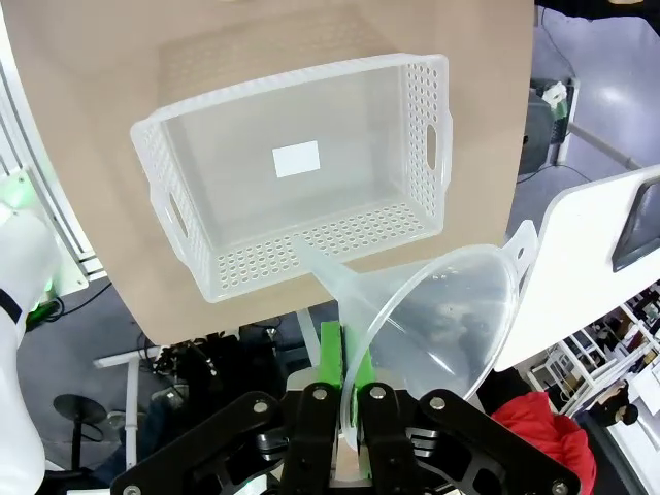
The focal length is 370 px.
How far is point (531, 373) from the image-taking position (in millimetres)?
3236

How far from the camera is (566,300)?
2.727 feet

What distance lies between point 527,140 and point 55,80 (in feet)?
4.025

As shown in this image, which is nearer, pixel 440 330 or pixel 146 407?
pixel 440 330

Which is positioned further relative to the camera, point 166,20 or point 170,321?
point 170,321

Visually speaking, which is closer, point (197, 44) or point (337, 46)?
point (197, 44)

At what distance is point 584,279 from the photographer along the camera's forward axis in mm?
807

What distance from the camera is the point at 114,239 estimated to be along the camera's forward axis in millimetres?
387

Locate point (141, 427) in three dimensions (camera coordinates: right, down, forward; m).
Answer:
(-1.021, 0.939, 1.653)

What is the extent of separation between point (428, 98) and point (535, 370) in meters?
3.772

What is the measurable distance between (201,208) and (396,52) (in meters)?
0.277

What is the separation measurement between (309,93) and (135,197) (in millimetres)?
220

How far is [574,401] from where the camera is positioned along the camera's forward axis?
104.04 inches

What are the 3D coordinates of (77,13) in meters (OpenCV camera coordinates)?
(-0.237, -0.221, 0.234)

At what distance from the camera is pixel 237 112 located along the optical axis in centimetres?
35.1

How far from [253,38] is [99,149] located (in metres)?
0.192

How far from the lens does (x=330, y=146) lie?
1.330 feet

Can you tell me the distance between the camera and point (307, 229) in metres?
0.456

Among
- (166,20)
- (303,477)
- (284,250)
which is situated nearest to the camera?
(303,477)

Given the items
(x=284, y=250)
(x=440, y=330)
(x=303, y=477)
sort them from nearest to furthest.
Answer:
(x=303, y=477) → (x=440, y=330) → (x=284, y=250)

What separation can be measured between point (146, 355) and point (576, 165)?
96.39 inches

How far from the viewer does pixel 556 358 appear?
308.6cm

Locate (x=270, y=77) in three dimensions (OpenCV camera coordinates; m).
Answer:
(-0.057, -0.161, 0.316)
